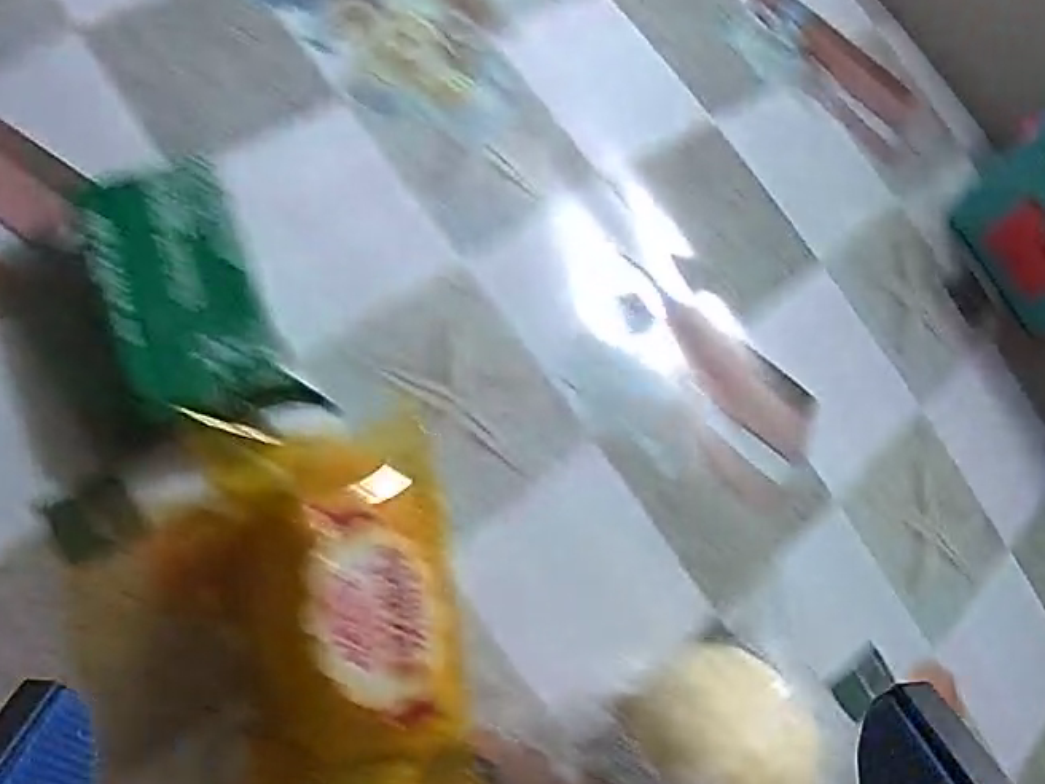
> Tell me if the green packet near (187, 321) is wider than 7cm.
no
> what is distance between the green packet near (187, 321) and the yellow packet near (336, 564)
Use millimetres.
About 76mm.
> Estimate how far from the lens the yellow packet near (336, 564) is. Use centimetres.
About 21.8cm from the camera.
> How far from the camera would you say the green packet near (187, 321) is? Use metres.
I'd say 0.242m.
